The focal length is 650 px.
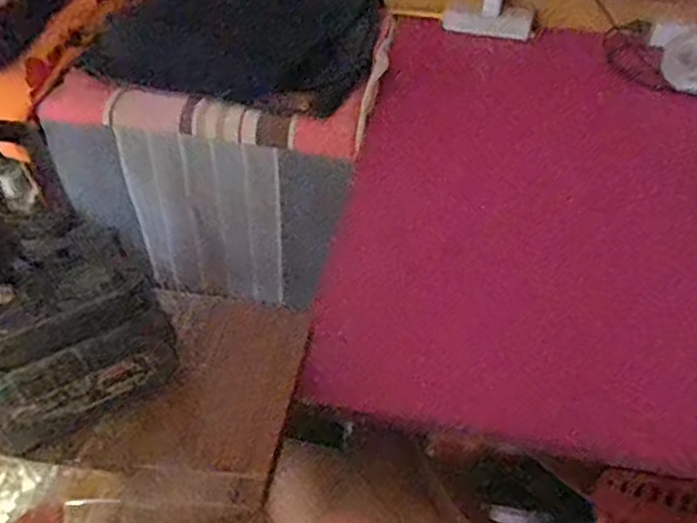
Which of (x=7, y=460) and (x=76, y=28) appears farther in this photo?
(x=76, y=28)

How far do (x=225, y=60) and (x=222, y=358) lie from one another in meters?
0.46

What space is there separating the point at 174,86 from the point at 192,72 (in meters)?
0.03

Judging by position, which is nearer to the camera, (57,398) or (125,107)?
(57,398)

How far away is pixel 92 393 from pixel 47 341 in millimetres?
50

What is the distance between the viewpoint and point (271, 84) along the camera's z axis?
756mm

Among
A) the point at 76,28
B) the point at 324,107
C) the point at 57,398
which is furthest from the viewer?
the point at 76,28

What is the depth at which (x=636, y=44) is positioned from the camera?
81.8 cm

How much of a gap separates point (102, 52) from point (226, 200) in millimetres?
234

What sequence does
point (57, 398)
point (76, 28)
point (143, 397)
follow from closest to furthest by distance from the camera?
1. point (57, 398)
2. point (143, 397)
3. point (76, 28)

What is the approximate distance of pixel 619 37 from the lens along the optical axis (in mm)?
813

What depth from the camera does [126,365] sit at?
15.72 inches

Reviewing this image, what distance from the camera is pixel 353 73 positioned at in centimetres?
78.3

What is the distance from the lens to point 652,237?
80.8 centimetres

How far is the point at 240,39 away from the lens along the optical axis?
0.79 m

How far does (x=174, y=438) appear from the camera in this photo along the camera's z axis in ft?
1.34

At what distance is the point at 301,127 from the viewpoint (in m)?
0.72

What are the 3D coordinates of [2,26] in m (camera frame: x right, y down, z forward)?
(-0.395, -0.269, 0.743)

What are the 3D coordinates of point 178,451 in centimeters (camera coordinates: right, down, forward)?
(-10.2, 11.4, 40.1)

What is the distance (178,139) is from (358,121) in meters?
0.21

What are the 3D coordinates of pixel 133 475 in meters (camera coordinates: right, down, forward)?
(-0.125, 0.124, 0.387)

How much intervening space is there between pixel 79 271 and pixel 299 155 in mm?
395

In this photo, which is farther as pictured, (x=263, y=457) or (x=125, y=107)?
(x=125, y=107)
